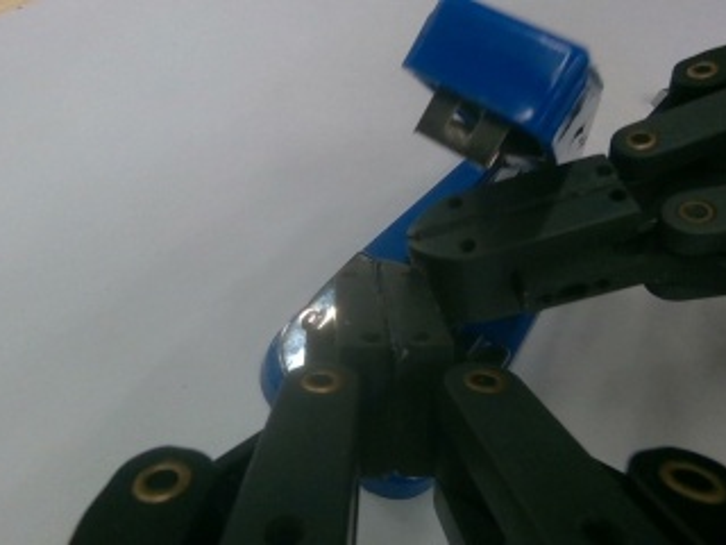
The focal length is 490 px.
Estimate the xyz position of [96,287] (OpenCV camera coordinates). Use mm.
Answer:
(-83, 5, 147)

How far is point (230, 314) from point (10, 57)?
16.5cm

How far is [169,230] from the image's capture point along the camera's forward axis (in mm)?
163

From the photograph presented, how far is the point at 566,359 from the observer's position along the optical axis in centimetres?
15.7

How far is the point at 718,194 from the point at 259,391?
0.11 meters

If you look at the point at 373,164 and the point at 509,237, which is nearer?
the point at 509,237

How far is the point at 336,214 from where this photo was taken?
6.99 inches

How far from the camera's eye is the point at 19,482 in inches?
4.50

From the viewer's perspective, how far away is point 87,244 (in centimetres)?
15.5

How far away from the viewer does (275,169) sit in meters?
0.19

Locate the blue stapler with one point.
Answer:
(497, 171)

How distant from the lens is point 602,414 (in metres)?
0.15

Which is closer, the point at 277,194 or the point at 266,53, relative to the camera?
the point at 277,194

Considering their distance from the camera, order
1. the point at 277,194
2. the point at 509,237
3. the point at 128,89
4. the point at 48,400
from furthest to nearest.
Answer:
the point at 128,89 → the point at 277,194 → the point at 48,400 → the point at 509,237

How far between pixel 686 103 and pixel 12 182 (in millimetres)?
198

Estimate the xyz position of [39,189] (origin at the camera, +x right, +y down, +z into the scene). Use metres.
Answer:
(-0.115, -0.029, 0.165)

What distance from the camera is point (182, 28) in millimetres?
231

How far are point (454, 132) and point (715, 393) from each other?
0.13 metres
